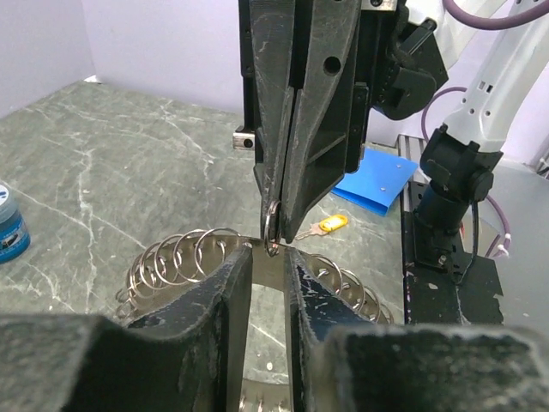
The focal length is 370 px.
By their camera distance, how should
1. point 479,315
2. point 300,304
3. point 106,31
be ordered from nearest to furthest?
point 300,304 < point 479,315 < point 106,31

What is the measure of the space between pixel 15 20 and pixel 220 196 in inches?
19.30

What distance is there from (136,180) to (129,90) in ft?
1.114

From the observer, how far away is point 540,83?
662 millimetres

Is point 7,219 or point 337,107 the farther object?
point 7,219

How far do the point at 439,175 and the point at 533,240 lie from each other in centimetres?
21.8

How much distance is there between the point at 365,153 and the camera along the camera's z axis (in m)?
0.660

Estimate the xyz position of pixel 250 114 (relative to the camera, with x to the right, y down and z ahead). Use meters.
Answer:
(-0.014, -0.053, 0.217)

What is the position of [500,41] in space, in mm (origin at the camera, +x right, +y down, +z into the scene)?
(250, -181, 400)

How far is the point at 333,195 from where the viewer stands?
58.7 centimetres

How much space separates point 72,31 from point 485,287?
88.9 centimetres

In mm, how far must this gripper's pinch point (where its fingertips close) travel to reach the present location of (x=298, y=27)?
104

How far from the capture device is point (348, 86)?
18.6 centimetres

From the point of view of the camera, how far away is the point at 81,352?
0.032 metres

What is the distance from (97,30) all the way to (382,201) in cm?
71.0

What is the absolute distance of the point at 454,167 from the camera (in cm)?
45.6

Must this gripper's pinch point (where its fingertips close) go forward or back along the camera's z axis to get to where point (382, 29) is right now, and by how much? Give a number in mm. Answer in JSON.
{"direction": "forward", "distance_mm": 45}

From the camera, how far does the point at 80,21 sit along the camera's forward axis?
788mm

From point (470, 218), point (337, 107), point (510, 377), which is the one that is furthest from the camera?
point (470, 218)

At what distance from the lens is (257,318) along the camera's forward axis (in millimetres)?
397

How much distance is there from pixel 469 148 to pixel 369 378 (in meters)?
0.473

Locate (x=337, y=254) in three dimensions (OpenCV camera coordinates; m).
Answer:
(0.083, 0.064, 0.487)

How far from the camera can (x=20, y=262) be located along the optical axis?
1.378 ft

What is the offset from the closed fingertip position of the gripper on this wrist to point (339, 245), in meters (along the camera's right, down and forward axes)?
(0.091, 0.036, 0.350)

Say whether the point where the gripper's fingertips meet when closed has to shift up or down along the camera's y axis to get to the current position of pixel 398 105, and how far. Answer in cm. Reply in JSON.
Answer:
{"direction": "up", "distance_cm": 9.8}

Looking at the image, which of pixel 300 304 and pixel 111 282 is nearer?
pixel 300 304

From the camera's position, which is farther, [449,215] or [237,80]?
[237,80]
